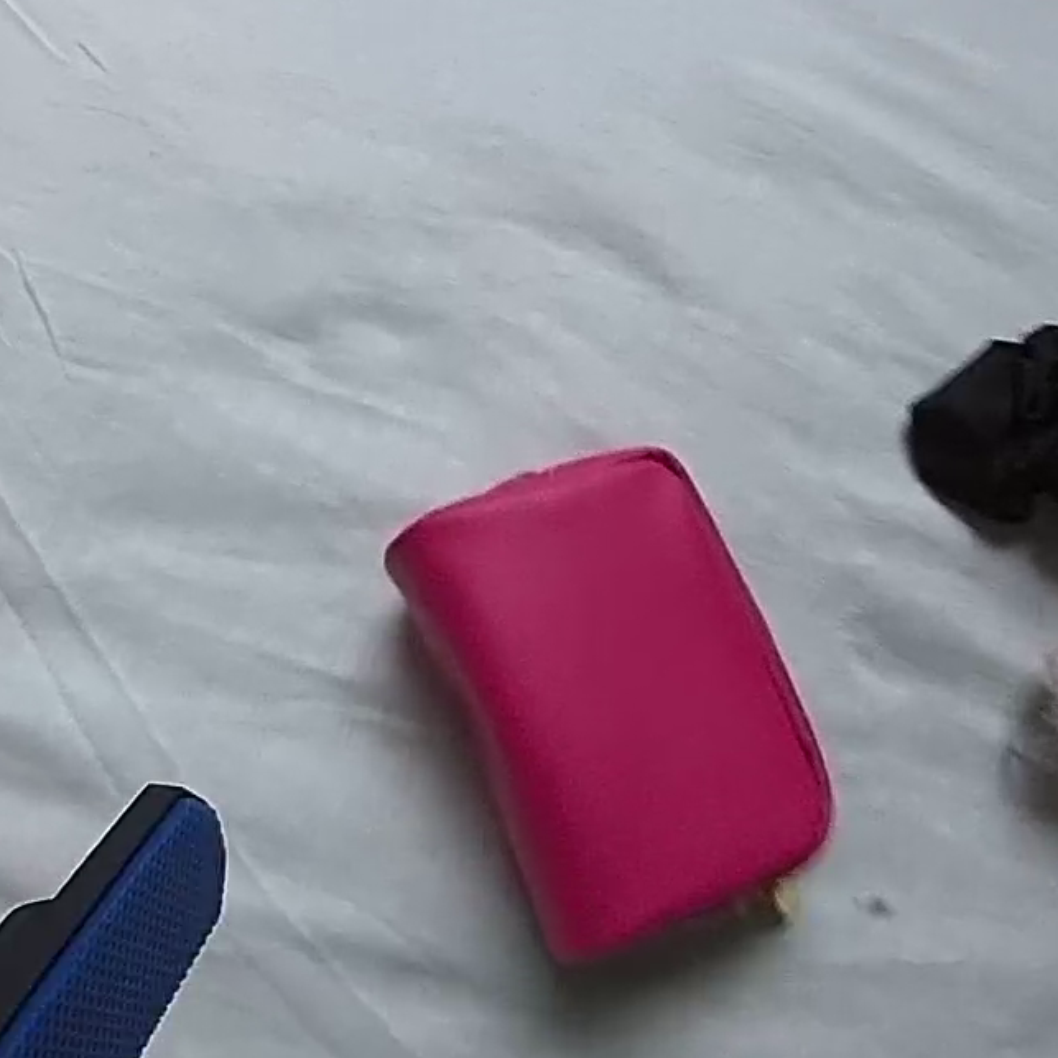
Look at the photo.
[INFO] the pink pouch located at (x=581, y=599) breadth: 63 millimetres
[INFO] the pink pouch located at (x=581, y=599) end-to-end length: 95 millimetres
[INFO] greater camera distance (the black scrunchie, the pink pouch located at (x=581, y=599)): the black scrunchie
